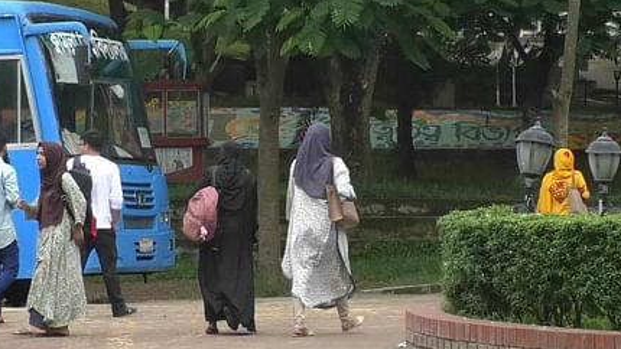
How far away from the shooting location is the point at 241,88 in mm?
42042

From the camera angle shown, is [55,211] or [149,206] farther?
[149,206]

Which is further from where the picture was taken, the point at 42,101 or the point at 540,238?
the point at 42,101

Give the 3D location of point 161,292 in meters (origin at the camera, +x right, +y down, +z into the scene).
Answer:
(-1.98, 1.56, 20.96)

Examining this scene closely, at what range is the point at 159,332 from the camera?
1374 centimetres

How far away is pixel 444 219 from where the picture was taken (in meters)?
11.6

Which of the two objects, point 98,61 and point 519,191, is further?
point 519,191

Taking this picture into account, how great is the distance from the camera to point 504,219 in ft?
35.5

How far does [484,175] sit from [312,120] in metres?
4.09

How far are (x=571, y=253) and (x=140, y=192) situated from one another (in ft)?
26.8

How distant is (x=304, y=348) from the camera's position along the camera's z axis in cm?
1227

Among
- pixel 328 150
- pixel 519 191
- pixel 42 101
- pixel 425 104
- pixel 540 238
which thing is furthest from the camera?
pixel 425 104

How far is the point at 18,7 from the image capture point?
16826mm

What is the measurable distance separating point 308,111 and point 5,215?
75.2 feet

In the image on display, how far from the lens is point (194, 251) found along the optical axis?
80.1 feet

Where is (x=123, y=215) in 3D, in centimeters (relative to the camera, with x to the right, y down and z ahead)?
(-206, 45, 1745)

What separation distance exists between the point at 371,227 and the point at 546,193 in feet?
34.1

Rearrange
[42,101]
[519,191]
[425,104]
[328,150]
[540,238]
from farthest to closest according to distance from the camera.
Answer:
1. [425,104]
2. [519,191]
3. [42,101]
4. [328,150]
5. [540,238]

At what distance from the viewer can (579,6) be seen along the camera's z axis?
19964mm

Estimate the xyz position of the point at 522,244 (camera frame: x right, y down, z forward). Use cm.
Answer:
(140, 47, 1064)

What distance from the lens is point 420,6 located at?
710 inches

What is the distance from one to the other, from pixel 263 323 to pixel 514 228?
452cm

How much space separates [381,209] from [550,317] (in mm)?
14606
